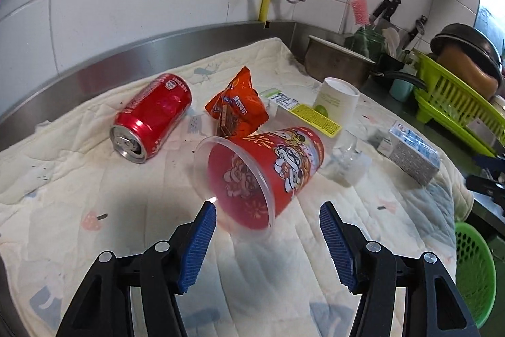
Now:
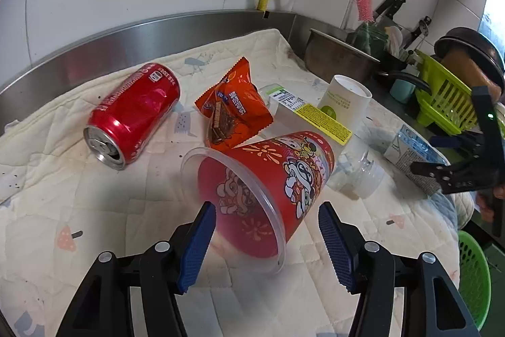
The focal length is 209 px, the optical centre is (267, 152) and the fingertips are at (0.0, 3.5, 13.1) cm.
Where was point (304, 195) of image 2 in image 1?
[291, 173]
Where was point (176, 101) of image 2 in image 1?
[188, 106]
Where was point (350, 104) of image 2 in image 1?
[340, 103]
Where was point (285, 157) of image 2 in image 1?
[276, 144]
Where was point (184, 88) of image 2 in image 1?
[195, 94]
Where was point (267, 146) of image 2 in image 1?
[262, 136]
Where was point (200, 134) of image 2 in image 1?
[209, 133]
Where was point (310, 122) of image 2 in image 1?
[302, 119]
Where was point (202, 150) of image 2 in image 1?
[211, 138]
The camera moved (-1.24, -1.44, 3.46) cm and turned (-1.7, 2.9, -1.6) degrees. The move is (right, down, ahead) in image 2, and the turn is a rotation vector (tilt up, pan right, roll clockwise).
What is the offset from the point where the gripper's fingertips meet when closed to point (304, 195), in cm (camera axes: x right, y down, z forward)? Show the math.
In image 1: (291, 173)
Lens distortion: small
Corrected for the turn = (291, 173) rotated by (1.7, -2.9, 1.6) degrees = (280, 167)
Shift in y = 167 - 195 = -28 px
Pixels from centre = 167 - 152 = 15 px
Depth = (focal length × move down - pixels from centre × move ahead) / shift = (209 × (-1.44) - 15 × 3.46) / (-28) = (-300.96 - 51.9) / (-28) = -352.86 / (-28) = 12.6 cm
Right of the camera = (x - centre x) × depth / focal length = (304 - 267) × 12.6 / 209 = 2.2 cm
Down from the camera = (y - centre y) × depth / focal length = (195 - 152) × 12.6 / 209 = 2.6 cm
From the fingertips = (right, down, depth) - fingertips = (2.2, 2.6, 12.6) - (0.0, 3.5, 13.1) = (2.2, -0.9, -0.5) cm
Would closing now pinch that exact spot? maybe
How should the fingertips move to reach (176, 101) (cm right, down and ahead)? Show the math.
In image 1: (188, 106)
Lens distortion: small
Corrected for the turn = (188, 106) rotated by (1.7, -2.9, 1.6) degrees = (176, 96)
Shift in y = 96 - 101 = -5 px, too small to triangulate
Depth by eye ≈ 21.6 cm
Right of the camera ≈ -10.4 cm
Down from the camera ≈ -5.7 cm
From the fingertips = (right, down, depth) - fingertips = (-10.4, -5.7, 21.6) - (0.0, 3.5, 13.1) = (-10.4, -9.2, 8.5) cm
Would closing now pinch that exact spot? no
